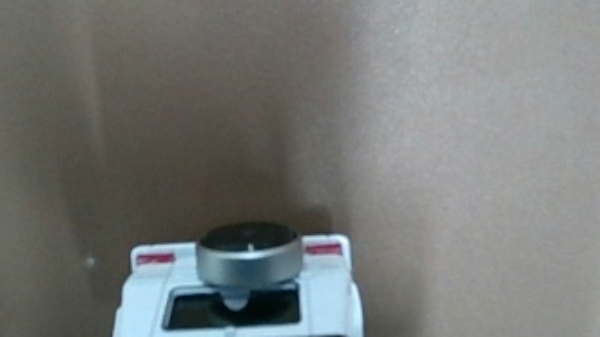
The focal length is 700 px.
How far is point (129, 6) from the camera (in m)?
0.159
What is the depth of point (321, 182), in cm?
16.9
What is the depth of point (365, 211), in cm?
17.1
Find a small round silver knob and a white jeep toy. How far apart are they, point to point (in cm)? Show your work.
Small round silver knob: at (247, 252), depth ≈ 14.4 cm
White jeep toy: at (236, 336), depth ≈ 13.6 cm
Gap across the image ≈ 1.5 cm
Depth gap = 14.4 − 13.6 = 0.8 cm
Distance = √(gap across the image² + depth gap²) = √(1.5² + 0.8²) = 1.7 cm
